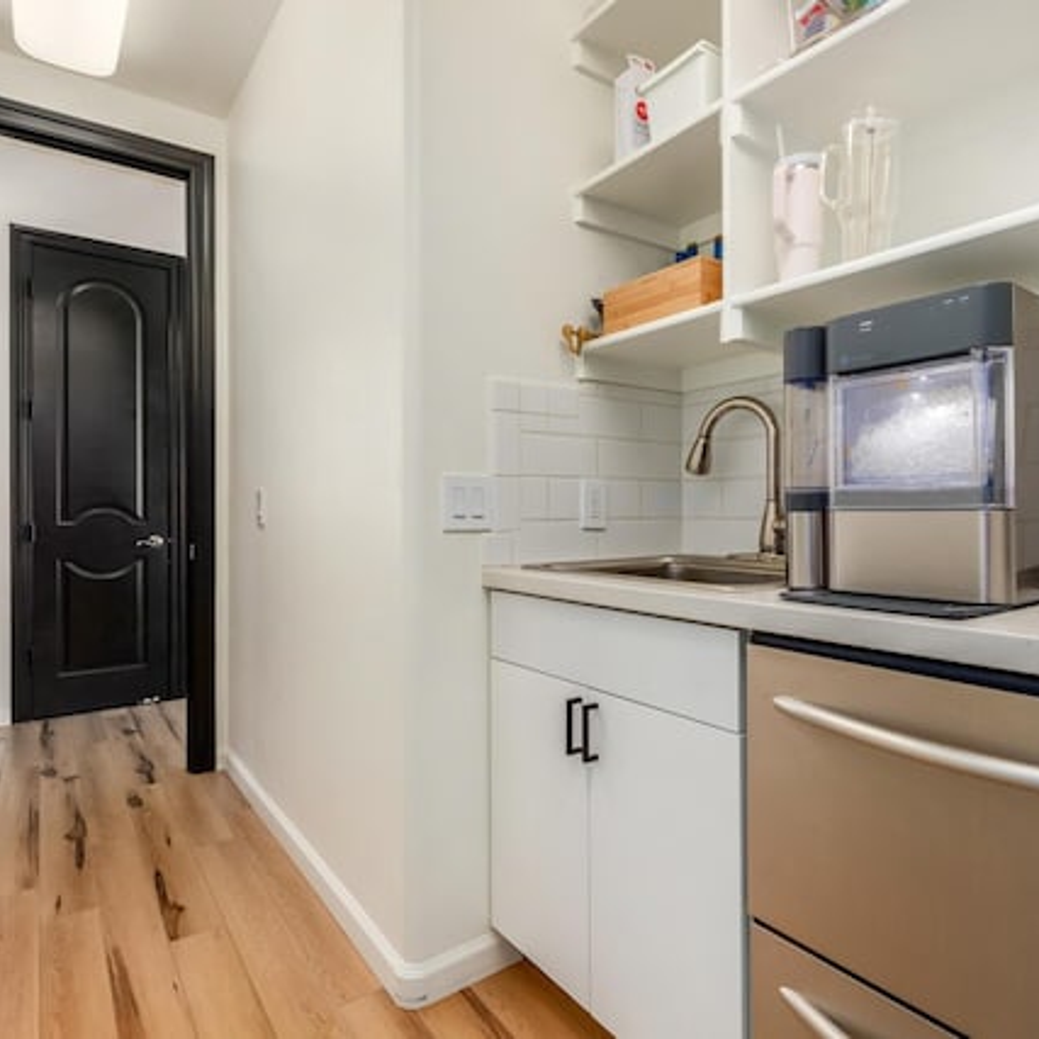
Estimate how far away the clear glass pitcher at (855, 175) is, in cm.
124.2
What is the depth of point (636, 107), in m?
1.673
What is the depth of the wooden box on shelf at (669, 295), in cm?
157.8
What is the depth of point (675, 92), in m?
1.514
